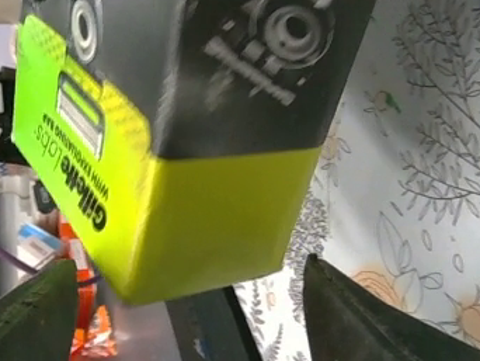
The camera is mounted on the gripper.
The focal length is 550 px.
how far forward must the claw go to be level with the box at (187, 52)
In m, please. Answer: Estimated 0.011 m.
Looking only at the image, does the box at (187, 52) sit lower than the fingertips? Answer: No.
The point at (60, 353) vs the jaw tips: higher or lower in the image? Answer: In the image, the point at (60, 353) appears lower than the jaw tips.
